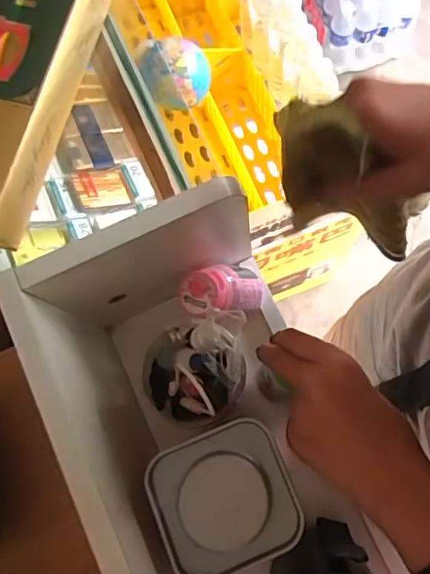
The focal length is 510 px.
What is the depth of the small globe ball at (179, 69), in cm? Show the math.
Edge pixels: (138, 68), (211, 68)
Real span ≈ 10.5 cm
Span in the image = 211 − 138 = 73 px
Distance from the camera = focal length × real span / span in the image = 510 × 10.5 / 73 = 73.4 cm
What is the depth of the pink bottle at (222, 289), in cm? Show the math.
Edge pixels: (178, 290), (265, 287)
Real span ≈ 7.4 cm
Span in the image = √((265 − 178)² + (290 − 287)²) = 87 px
Distance from the camera = focal length × real span / span in the image = 510 × 7.4 / 87 = 43.4 cm
